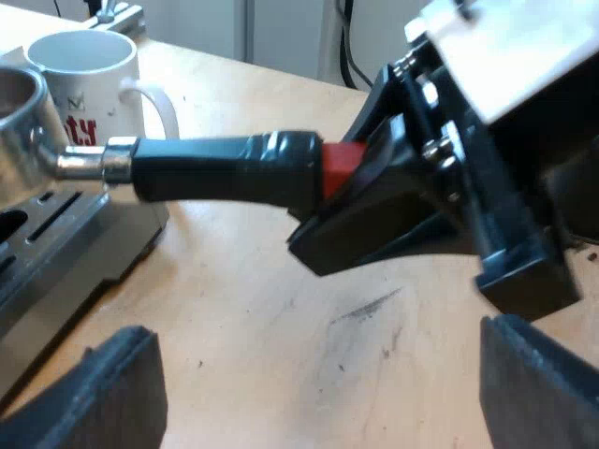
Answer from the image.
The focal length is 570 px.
closer one (the mug near (85, 74), the holder near (215, 170)) - The holder
nearer of point (557, 34) and point (85, 95) - Point (557, 34)
point (112, 425) range from camera - 9.1 cm
